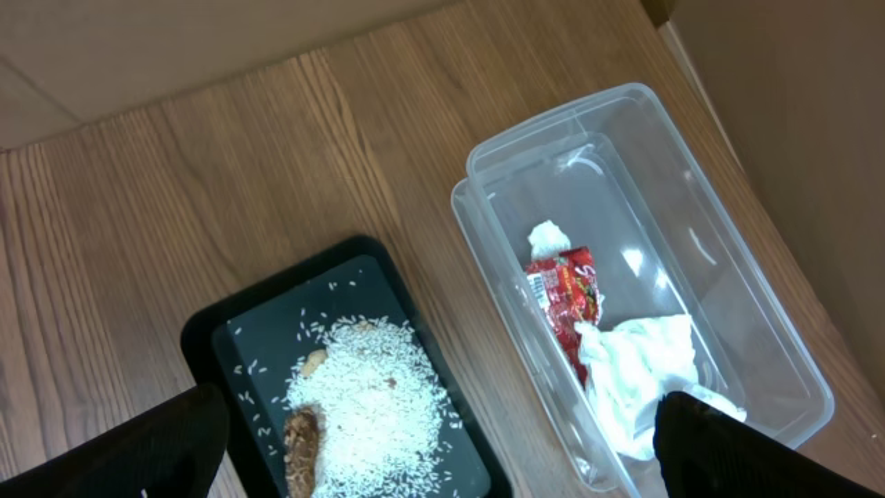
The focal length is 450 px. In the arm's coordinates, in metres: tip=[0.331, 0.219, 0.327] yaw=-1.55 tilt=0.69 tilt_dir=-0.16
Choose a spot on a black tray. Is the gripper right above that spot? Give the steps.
Black tray: at (244, 331)
Spot straight below the gripper: (390, 365)
Gap right in the picture: about -0.130 m
Gap up in the picture: about 0.029 m
Picture right, in the arm's axes = (cos(yaw), sin(yaw)) = (cos(-1.55), sin(-1.55)) = (0.021, -1.000)
Picture up, in the arm's axes = (-sin(yaw), cos(yaw)) = (1.000, 0.021)
Move = gap right * picture right + gap up * picture up = -0.130 * (0.021, -1.000) + 0.029 * (1.000, 0.021) = (0.026, 0.131) m
Goal = tip + move = (0.331, 0.219) + (0.026, 0.131) = (0.357, 0.350) m
Distance to move = sqrt(0.026^2 + 0.131^2) = 0.134 m
Lined up (within 0.02 m)? 0.134 >= 0.02, so no
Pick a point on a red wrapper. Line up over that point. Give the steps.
Red wrapper: at (560, 275)
Spot straight below the gripper: (390, 365)
Gap right in the picture: about 0.150 m
Gap up in the picture: about 0.081 m
Picture right, in the arm's axes = (cos(yaw), sin(yaw)) = (cos(-1.55), sin(-1.55)) = (0.021, -1.000)
Picture up, in the arm's axes = (-sin(yaw), cos(yaw)) = (1.000, 0.021)
Move = gap right * picture right + gap up * picture up = 0.150 * (0.021, -1.000) + 0.081 * (1.000, 0.021) = (0.084, -0.148) m
Goal = tip + move = (0.331, 0.219) + (0.084, -0.148) = (0.415, 0.071) m
Distance to move = sqrt(0.084^2 + (-0.148)^2) = 0.170 m
Lined up before the move (within 0.02 m)? 0.170 >= 0.02, so no
